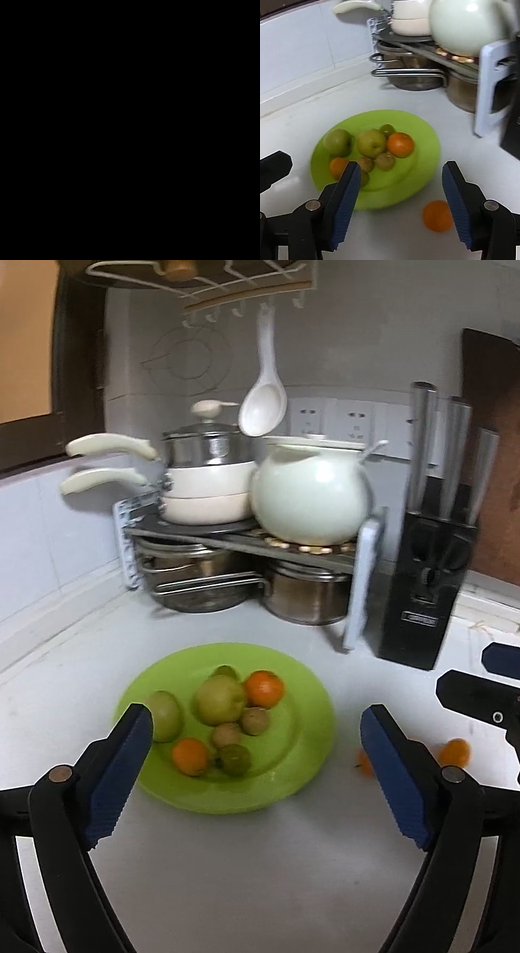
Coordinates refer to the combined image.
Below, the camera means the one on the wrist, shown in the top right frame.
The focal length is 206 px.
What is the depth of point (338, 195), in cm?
8.6
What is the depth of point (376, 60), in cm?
44.9
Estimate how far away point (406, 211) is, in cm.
25.6
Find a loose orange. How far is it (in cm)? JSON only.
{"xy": [438, 215], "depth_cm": 21.3}
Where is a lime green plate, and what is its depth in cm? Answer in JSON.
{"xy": [418, 147], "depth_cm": 33.6}
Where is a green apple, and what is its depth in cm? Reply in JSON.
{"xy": [372, 141], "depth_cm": 31.5}
